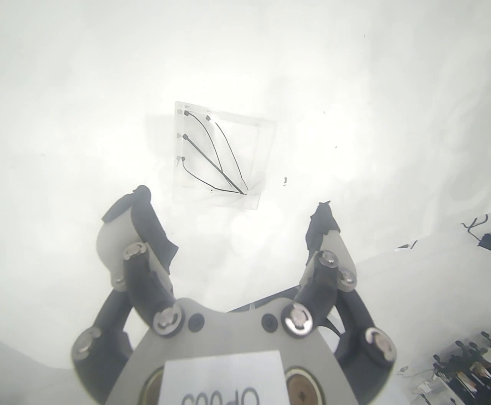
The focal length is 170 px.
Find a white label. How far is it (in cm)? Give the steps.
Position in the image: (244, 379)
Opposite edges: (163, 377), (284, 377)
Size in pixels = 284 - 163 = 121 px
True size ~ 3.3 cm
Distance = focal length * true size / size in pixels = 170 * 3.3 / 121 = 4.6 cm
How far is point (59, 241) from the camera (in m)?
0.215
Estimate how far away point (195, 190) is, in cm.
21.7
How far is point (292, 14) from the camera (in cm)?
16.7
